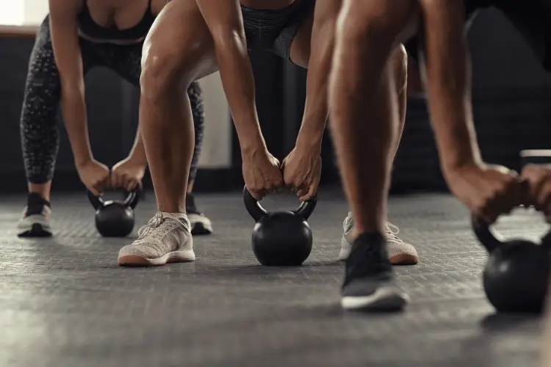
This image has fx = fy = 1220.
How far from the patterned legging at pixel (51, 92) is the black sneaker at pixel (371, 277), in feet? Reply in plain English.
=> About 6.6 ft apart.
what depth is the patterned legging at
(in feet) Reply in plain English.
=> Roughly 14.6 ft.
What distance is the kettlebell at pixel (281, 233) from the camera at, in feet? Reply in plain English.
=> It's 11.3 ft away.
Say how far pixel (282, 1) is from the white sneaker at pixel (160, 242). (in feet) Reply in plain English.
=> approx 2.6 ft
How far does the camera sit from the black sneaker at pixel (371, 277), in feet? Reply in plain English.
=> About 9.2 ft.
Guess how far the white sneaker at pixel (160, 242) is from the lens. (in feet) Reply in plain English.
=> It's about 11.6 ft away.
I'd like to know the distance between the kettlebell at pixel (281, 233) and pixel (338, 94). (in feet) Reply in plain English.
=> About 2.4 ft apart.
Pixel (282, 1) or pixel (380, 17): which one is farther away from the camera? Reply in plain English.
=> Pixel (282, 1) is deeper.
